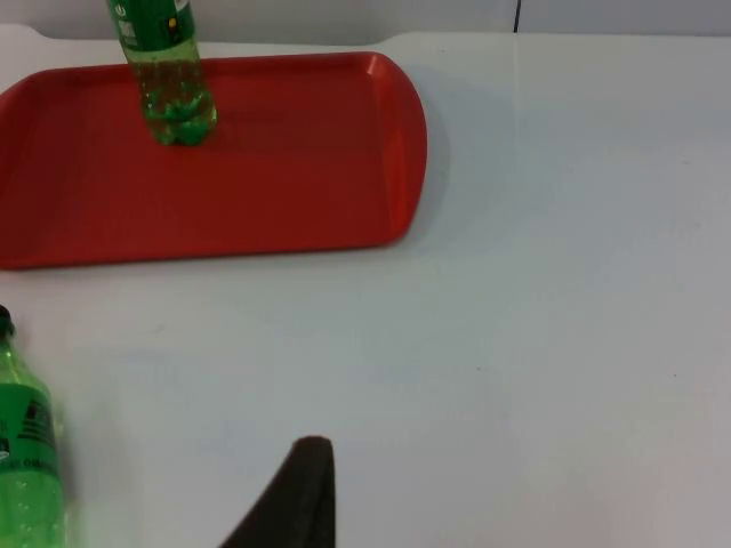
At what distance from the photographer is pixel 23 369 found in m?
0.439

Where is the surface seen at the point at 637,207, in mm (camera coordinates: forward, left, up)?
(552, -215, 68)

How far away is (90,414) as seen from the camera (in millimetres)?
449

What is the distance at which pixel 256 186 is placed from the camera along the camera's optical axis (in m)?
0.580

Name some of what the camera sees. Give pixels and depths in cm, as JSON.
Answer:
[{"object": "upright bottle", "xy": [167, 70], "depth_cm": 56.3}, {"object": "tray", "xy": [284, 171], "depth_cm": 59.1}]

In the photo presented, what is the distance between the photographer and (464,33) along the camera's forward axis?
72.3 centimetres

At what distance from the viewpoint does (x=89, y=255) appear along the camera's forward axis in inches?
20.84

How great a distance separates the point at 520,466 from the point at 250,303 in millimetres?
218

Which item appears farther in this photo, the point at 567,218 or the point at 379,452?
the point at 567,218

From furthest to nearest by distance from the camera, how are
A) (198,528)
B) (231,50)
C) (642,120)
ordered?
(231,50), (642,120), (198,528)

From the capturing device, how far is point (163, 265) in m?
0.529

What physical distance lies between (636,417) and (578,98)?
0.332m

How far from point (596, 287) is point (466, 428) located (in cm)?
15.3

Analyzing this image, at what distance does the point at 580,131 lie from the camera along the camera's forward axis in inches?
24.15

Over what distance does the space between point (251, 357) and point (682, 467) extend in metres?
0.276

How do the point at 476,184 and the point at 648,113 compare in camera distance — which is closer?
the point at 476,184

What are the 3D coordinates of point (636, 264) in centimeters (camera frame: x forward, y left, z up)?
(51.4, -20.0, 2.2)

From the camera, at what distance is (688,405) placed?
1.438ft
